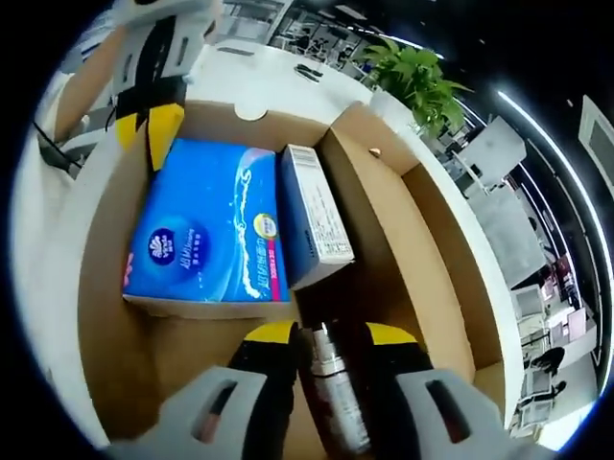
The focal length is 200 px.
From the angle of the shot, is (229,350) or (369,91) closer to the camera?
(229,350)

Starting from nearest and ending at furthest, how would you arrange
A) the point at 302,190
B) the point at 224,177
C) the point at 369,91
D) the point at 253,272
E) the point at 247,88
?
1. the point at 253,272
2. the point at 224,177
3. the point at 302,190
4. the point at 247,88
5. the point at 369,91

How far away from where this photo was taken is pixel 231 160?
13.5cm

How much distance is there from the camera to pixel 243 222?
0.11 m

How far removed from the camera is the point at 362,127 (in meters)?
0.19

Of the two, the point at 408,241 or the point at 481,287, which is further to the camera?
the point at 481,287

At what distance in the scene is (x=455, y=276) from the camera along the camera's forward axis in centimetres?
20.5

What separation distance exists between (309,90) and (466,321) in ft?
2.23

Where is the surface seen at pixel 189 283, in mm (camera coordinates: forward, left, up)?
(79, 64, -24)

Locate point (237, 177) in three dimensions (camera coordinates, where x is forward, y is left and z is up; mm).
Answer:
(129, 60, 39)

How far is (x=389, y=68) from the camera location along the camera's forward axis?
0.41 metres

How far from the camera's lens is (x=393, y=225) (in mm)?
141

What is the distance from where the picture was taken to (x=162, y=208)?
88 mm

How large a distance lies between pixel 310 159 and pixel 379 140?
9.4cm

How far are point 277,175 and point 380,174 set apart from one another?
100 millimetres

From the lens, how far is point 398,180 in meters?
0.24

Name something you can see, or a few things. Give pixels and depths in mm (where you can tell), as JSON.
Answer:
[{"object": "white-and-blue carton", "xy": [312, 215], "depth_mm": 136}, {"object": "blue tissue pack", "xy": [206, 230], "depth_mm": 97}, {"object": "slim metal bottle", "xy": [337, 402], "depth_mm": 102}, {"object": "open cardboard box", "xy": [106, 315]}]

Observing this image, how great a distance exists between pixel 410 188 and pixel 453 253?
109 millimetres
